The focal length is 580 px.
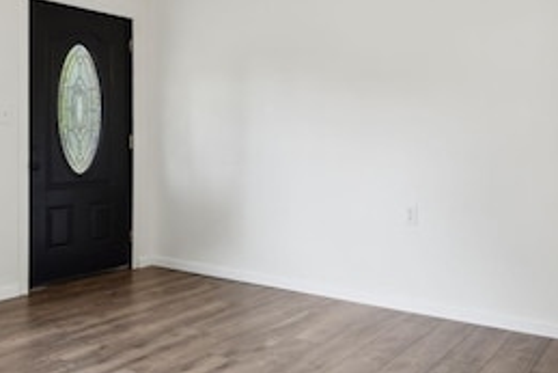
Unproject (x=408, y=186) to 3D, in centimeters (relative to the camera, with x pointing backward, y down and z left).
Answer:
(-386, -1, -89)

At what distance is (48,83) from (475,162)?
3.21 meters

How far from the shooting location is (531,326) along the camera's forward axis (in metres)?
3.42

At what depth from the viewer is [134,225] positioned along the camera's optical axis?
529cm

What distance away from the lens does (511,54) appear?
133 inches

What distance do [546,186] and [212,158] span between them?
2697 mm

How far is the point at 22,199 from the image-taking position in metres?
4.43

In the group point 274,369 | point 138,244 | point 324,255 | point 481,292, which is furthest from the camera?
point 138,244

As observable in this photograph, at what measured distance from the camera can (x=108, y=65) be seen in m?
4.95

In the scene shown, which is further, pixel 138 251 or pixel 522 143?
pixel 138 251

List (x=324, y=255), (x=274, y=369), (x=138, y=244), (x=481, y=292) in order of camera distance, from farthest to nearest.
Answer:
1. (x=138, y=244)
2. (x=324, y=255)
3. (x=481, y=292)
4. (x=274, y=369)

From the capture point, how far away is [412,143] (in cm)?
381

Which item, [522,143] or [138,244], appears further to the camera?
[138,244]

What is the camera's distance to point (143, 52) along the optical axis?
518 centimetres

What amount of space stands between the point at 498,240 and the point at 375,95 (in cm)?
126

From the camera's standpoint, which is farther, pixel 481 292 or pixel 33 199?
pixel 33 199

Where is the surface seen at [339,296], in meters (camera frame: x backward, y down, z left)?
(-4.24, 0.78, -0.46)

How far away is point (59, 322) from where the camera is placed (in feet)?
12.6

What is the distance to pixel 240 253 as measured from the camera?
15.8 feet

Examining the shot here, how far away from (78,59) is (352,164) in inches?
94.0

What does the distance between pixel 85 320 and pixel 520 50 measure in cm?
320

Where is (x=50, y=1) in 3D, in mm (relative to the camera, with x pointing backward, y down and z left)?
(-4465, -1424, 1717)

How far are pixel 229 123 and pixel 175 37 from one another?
976 mm
